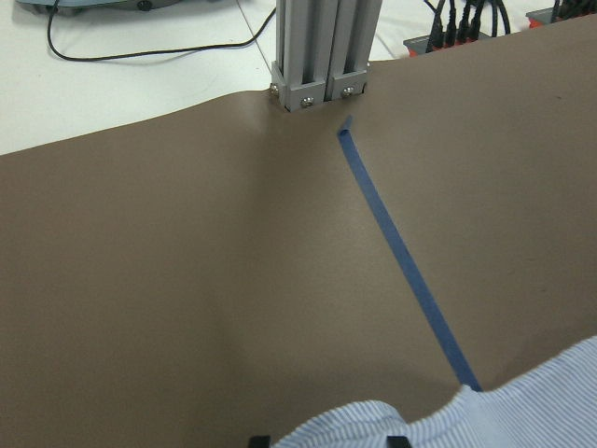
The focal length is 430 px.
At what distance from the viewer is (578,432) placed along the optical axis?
0.740 feet

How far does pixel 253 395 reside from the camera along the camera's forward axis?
0.23m

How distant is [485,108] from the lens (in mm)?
342

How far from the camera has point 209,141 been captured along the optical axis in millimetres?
313

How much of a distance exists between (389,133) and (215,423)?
22.7 centimetres

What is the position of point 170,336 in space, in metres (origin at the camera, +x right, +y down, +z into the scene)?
(-0.073, 0.063, 0.247)

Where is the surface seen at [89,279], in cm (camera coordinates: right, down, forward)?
(-12.6, 3.2, 26.1)

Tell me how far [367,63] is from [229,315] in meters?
0.20

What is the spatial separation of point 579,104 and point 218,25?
399 mm

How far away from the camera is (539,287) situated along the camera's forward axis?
0.894 ft

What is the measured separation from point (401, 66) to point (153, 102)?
0.27 meters

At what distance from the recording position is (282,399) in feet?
0.77

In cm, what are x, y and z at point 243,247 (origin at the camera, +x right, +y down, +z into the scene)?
(-3.5, 1.3, 27.5)

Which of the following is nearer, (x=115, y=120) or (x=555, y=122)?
(x=555, y=122)

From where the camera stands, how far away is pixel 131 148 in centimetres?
30.7

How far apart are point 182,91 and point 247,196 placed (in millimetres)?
243

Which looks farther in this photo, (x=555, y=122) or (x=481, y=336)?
(x=555, y=122)

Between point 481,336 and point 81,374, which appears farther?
point 481,336

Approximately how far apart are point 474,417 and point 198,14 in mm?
526

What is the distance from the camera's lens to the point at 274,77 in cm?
31.5

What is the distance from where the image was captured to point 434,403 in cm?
23.7

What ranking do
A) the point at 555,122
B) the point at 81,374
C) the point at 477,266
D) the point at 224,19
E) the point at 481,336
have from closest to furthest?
1. the point at 81,374
2. the point at 481,336
3. the point at 477,266
4. the point at 555,122
5. the point at 224,19

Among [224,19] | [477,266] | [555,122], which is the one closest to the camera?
[477,266]
